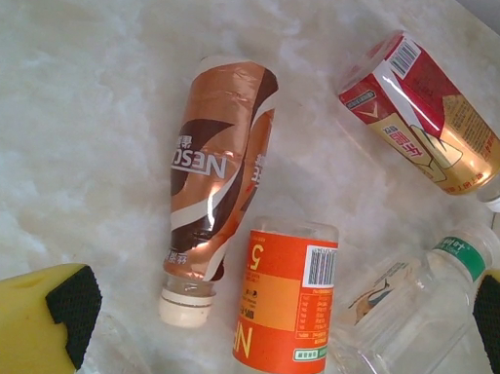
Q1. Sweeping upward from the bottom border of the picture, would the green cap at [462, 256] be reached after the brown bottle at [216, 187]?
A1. no

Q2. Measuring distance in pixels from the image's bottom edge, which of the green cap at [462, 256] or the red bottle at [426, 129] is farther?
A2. the red bottle

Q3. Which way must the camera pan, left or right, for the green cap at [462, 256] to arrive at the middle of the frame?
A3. right

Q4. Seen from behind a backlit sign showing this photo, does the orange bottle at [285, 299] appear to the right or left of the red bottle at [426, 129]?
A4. right

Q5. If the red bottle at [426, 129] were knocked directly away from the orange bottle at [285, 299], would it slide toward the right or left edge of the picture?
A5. right

